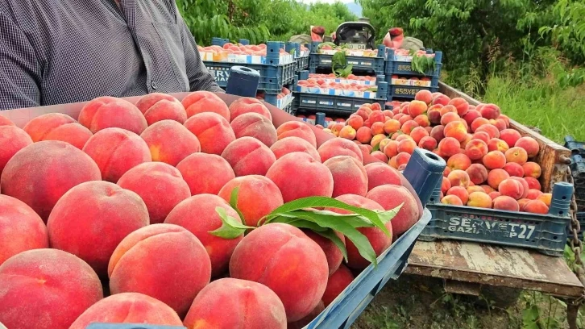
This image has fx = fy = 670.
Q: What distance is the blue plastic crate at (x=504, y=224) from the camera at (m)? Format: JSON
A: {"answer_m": 1.81}
